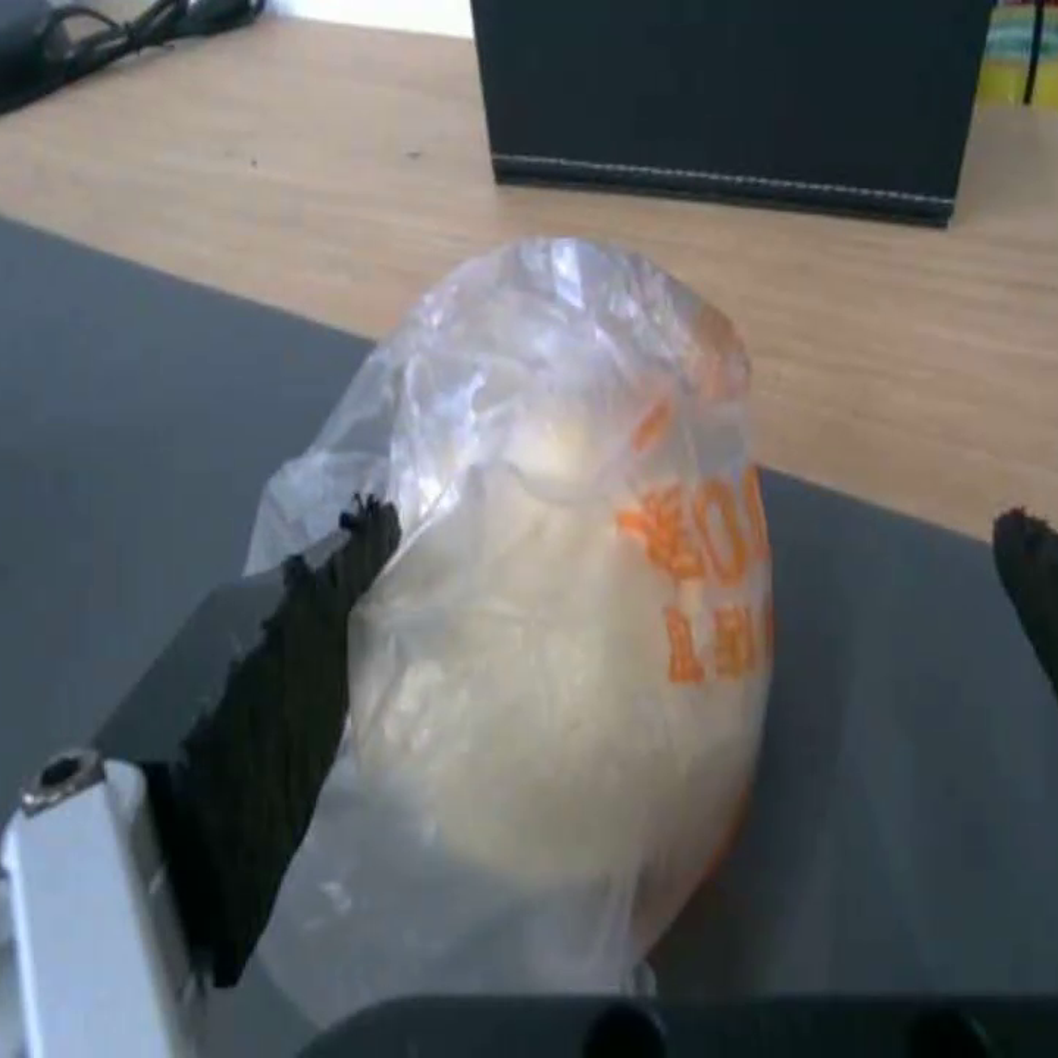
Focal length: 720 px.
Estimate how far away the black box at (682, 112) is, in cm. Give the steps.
True size ≈ 19.9 cm
Opposite edges: (487, 112), (970, 112)
Apparent size = 970 - 487 = 483 px
Depth = focal length × true size / apparent size = 720 × 19.9 / 483 = 29.7 cm
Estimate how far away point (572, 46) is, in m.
0.29
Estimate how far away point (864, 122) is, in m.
0.28
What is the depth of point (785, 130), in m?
0.29
